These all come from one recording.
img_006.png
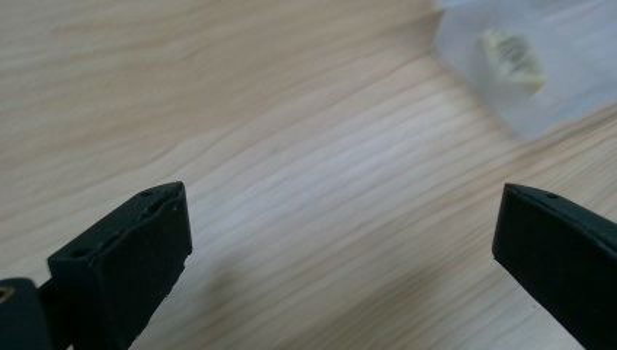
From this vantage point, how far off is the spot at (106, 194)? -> About 120 millimeters.
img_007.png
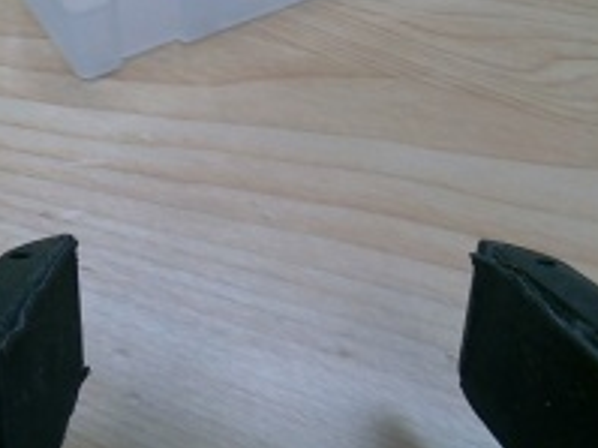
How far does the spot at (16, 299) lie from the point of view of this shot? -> About 71 millimeters.
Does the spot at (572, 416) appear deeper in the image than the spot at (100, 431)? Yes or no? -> No.
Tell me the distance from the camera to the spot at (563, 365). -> About 76 millimeters.
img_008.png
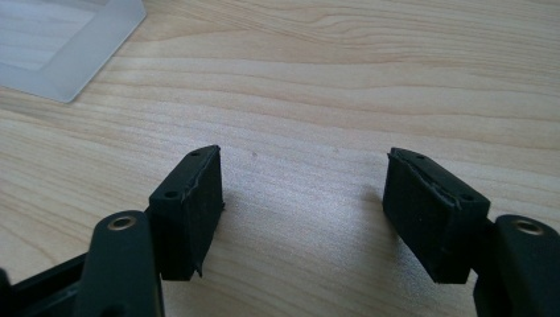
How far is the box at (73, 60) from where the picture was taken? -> About 126 millimeters.
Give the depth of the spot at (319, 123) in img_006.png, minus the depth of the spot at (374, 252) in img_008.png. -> 40 millimeters.
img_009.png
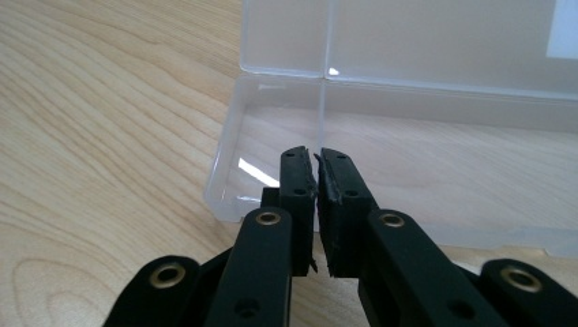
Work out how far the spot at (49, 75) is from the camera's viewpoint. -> About 175 millimeters.
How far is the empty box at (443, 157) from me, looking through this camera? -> About 146 millimeters.
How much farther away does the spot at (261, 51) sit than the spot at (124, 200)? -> About 34 millimeters.
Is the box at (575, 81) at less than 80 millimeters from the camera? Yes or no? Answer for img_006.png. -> No.
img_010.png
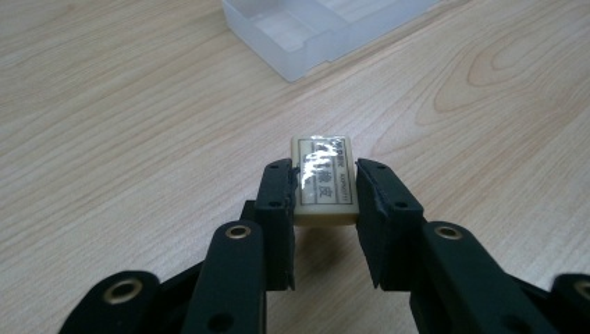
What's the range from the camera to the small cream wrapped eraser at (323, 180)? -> About 99 millimeters.
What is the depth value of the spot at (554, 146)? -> About 143 millimeters.
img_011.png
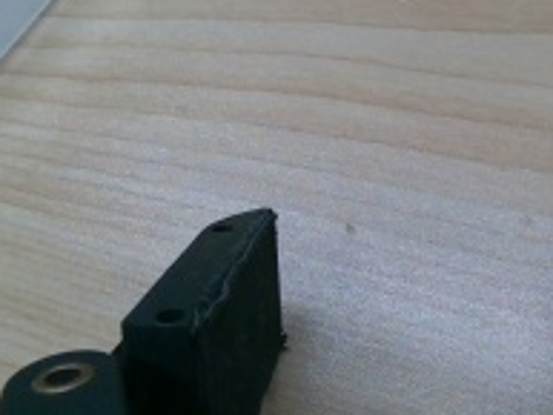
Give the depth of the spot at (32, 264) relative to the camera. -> About 126 millimeters.
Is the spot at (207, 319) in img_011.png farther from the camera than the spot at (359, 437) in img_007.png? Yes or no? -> No.
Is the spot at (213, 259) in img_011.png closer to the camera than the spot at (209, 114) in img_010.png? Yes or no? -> Yes.
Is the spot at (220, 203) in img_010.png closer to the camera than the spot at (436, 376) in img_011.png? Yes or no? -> No.
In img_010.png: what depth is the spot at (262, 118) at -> About 155 millimeters.
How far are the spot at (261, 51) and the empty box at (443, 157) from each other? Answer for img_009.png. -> About 112 millimeters.
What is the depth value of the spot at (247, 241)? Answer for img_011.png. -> About 84 millimeters.
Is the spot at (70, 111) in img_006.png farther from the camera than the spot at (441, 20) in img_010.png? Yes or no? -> No.
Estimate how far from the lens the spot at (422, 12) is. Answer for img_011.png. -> About 145 millimeters.
